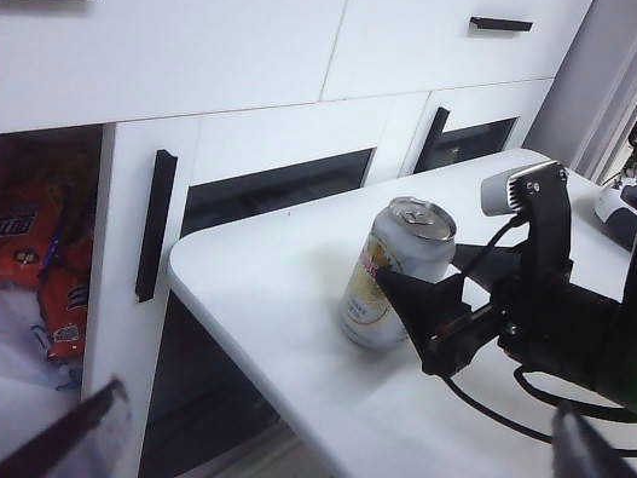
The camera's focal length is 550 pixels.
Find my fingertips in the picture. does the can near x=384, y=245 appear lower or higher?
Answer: higher
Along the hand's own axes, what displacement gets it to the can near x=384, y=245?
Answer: 0.2in to the right; 5.7in down; 10.1in forward
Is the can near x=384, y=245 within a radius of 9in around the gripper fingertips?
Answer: no
